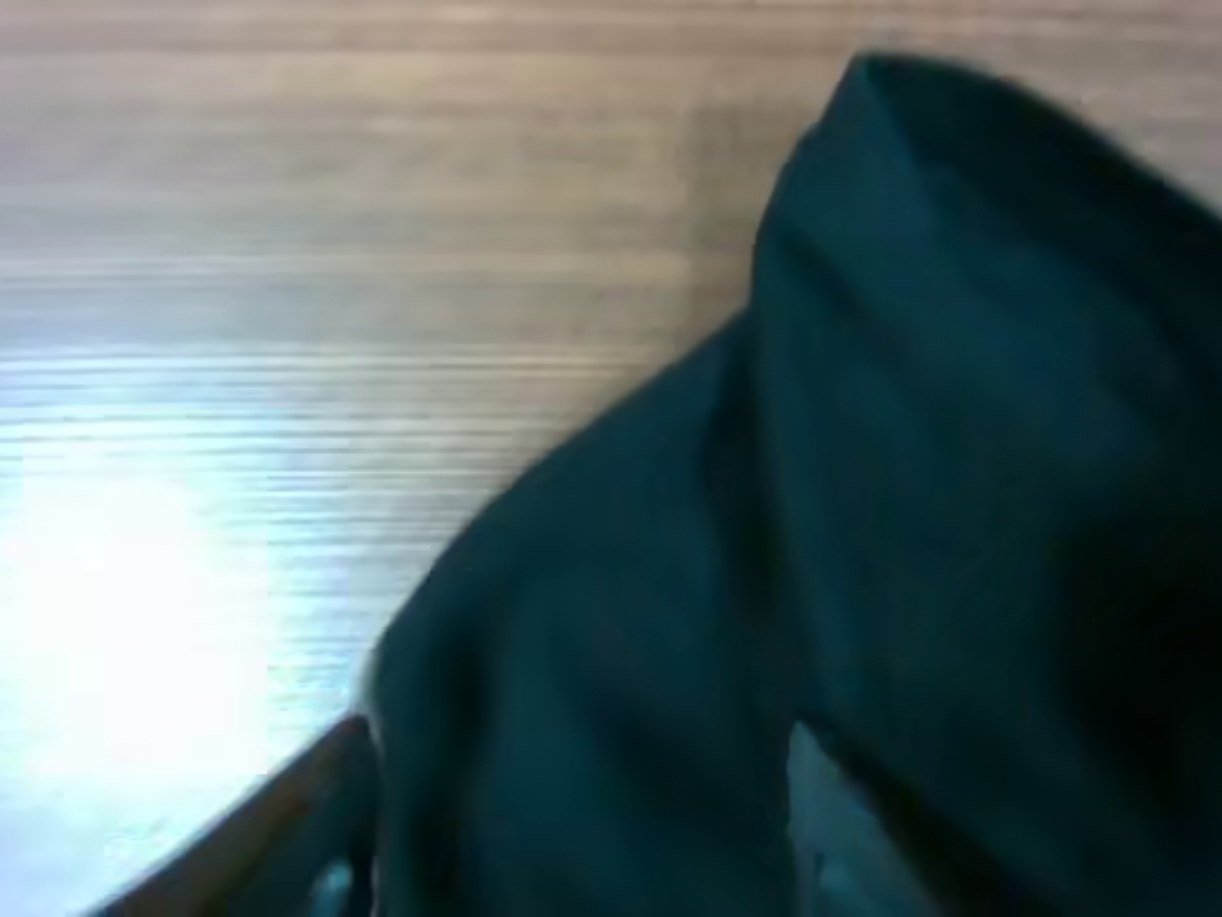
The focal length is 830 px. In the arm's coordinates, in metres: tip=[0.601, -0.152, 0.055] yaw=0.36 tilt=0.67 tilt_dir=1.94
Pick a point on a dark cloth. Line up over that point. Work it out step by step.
Dark cloth: at (981, 526)
Spot straight below the gripper: (590, 711)
Offset right in the picture ~ 0.074 m
Offset up in the picture ~ 0.034 m
Picture right, in the arm's axes = (cos(yaw), sin(yaw)) = (cos(0.36), sin(0.36)) = (0.936, 0.352)
Picture up, in the arm's axes = (-sin(yaw), cos(yaw)) = (-0.352, 0.936)
Move = offset right * picture right + offset up * picture up = 0.074 * (0.936, 0.352) + 0.034 * (-0.352, 0.936) = (0.057, 0.058) m
Target = tip + move = (0.601, -0.152) + (0.057, 0.058) = (0.658, -0.094) m
Distance to move = sqrt(0.057**2 + 0.058**2) = 0.081 m
Already lined up (within 0.02 m)? 0.081 >= 0.02, so no
